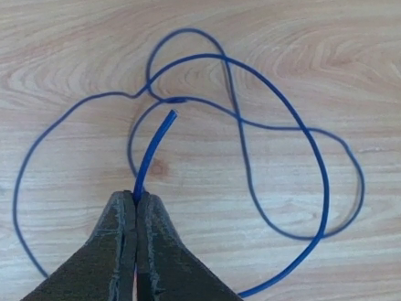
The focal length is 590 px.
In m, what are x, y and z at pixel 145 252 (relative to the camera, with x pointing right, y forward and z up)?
(-0.010, 0.103, -0.018)

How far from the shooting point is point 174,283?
0.294ft

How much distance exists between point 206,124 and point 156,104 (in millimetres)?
32

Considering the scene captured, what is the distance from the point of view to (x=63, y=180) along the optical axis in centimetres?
33.5

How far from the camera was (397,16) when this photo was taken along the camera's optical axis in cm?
37.1

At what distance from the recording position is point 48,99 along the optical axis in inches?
13.05

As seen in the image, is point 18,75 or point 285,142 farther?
point 285,142

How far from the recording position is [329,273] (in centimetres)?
36.8

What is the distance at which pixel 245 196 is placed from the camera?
0.356m

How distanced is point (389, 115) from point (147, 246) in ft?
0.972

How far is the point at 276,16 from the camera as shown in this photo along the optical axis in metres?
0.356

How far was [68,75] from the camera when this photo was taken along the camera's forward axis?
0.333 metres

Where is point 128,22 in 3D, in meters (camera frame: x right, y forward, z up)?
(-0.042, 0.339, 0.074)

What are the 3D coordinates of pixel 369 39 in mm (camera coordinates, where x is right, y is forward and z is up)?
(101, 368, 67)

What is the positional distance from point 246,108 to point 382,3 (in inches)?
4.16

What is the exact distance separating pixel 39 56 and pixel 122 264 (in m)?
0.257

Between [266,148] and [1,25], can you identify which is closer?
[1,25]

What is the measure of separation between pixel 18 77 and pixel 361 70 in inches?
8.04

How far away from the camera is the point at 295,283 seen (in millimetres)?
364

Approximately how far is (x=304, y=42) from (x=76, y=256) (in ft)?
0.935

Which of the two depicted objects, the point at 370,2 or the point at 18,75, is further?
the point at 370,2
